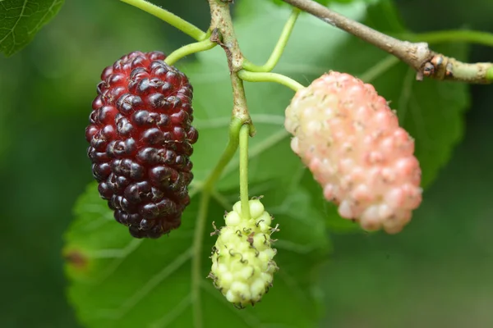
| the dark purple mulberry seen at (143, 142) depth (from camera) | 125 millimetres |
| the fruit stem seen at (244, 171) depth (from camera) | 123 millimetres |
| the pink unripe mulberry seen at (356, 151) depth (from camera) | 115 millimetres |
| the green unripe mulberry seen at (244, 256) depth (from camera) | 120 millimetres |
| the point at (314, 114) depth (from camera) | 118 millimetres |
